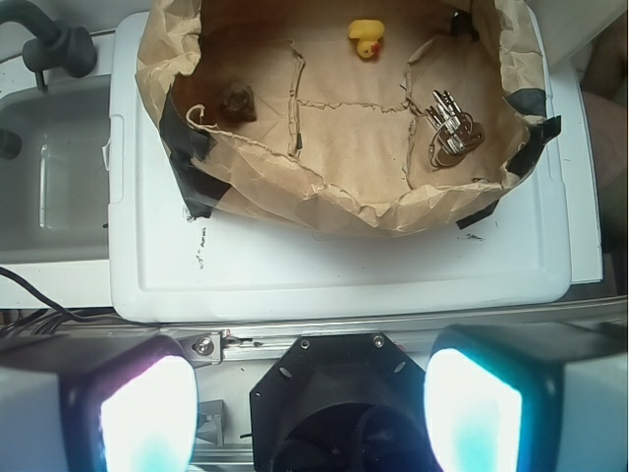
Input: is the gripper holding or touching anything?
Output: Nothing visible, the gripper looks empty
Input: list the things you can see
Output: A brown paper container with a yellow duck, a bunch of keys and a small dark brown object in it, on a white lid-like surface, plus a grey sink with a dark faucet and some black cables.
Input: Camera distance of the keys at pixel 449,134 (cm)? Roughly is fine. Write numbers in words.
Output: twenty-eight centimetres
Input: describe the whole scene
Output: The camera looks down at a cut-open brown paper container with torn paper dividers and black tape, sitting on a white plastic surface. Small items are spread among its sections, and a grey sink with a dark faucet is at the left. Two gripper fingers with bright bluish-white glowing faces and a black mount fill the bottom of the view.
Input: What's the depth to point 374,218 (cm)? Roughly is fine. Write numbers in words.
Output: seventeen centimetres
